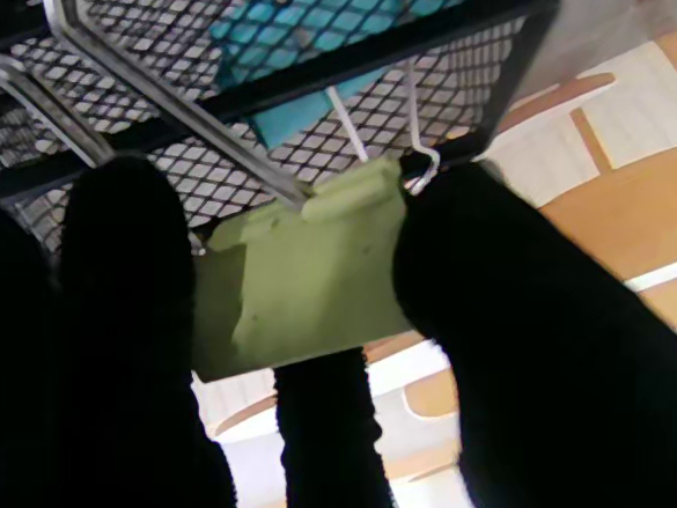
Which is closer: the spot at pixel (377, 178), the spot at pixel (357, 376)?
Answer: The spot at pixel (377, 178).
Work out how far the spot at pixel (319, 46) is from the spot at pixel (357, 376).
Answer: 6.5 cm.
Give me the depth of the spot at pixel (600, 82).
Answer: 37.0 cm.
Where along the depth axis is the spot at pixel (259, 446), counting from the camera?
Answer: 35.0 cm.
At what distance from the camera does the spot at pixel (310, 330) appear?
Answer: 10.8 cm.
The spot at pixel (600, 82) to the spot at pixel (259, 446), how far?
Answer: 27.1 cm.
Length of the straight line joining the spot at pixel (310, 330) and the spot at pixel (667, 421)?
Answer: 5.5 cm.
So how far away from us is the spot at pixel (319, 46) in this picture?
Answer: 10.9 cm.
